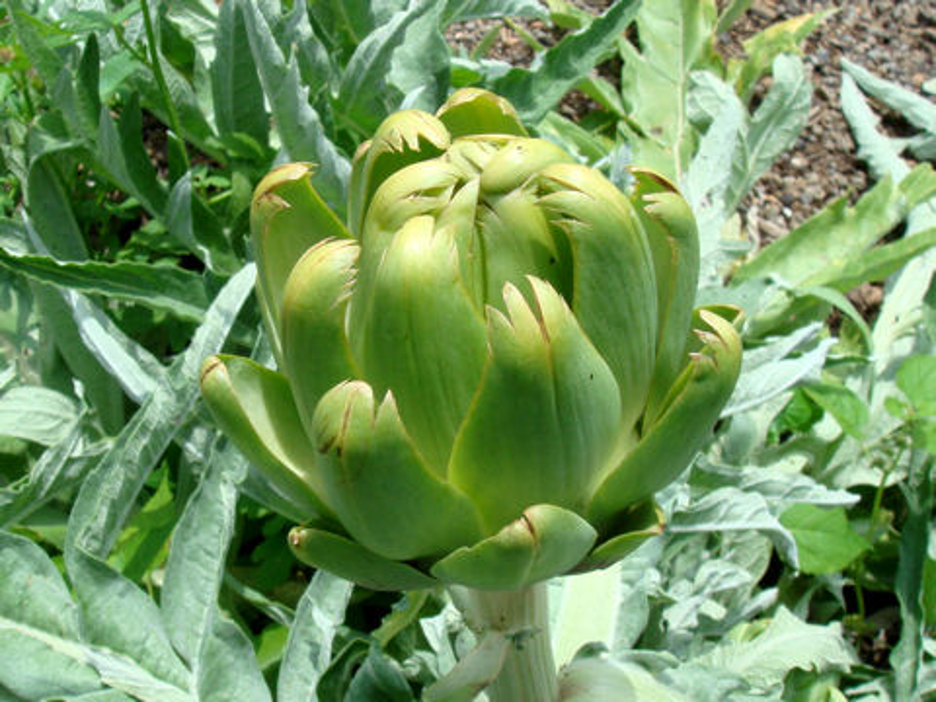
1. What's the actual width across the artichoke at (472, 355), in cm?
10.4 centimeters
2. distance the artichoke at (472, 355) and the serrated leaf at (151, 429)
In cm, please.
16.4 centimeters
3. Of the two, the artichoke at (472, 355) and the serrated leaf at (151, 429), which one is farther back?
the serrated leaf
